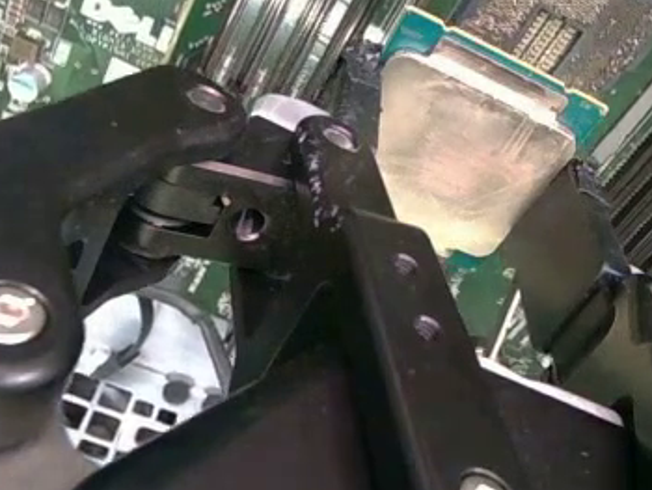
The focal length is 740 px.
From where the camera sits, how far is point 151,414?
30.8cm

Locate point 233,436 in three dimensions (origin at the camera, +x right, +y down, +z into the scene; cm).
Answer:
(-0.8, 1.6, 6.7)

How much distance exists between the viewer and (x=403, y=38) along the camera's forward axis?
13.3 cm

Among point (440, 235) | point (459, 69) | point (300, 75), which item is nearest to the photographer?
point (459, 69)

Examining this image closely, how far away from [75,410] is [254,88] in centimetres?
15.6

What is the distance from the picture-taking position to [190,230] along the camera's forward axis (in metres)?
0.107

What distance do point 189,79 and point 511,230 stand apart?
0.080 m

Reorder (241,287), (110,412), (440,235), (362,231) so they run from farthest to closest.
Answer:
(110,412) → (440,235) → (241,287) → (362,231)

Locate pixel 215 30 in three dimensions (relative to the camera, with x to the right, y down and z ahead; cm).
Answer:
(-2.8, -5.5, 19.1)

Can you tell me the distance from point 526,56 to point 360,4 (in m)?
0.046

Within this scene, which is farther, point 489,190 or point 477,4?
point 477,4

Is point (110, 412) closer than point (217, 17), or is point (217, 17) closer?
point (217, 17)

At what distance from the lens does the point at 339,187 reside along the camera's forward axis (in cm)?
10.1

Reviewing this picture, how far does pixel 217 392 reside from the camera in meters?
0.320

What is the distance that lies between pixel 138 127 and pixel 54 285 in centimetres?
3.1

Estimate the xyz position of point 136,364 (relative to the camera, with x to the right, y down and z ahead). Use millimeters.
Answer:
(-74, 47, 308)

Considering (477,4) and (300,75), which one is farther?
(300,75)

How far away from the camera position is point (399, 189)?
0.506ft

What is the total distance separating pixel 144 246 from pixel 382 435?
48 mm

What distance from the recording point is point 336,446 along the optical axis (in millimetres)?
70

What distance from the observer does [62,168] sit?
0.082m

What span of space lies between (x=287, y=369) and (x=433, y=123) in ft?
0.256

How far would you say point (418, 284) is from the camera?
8.5 cm
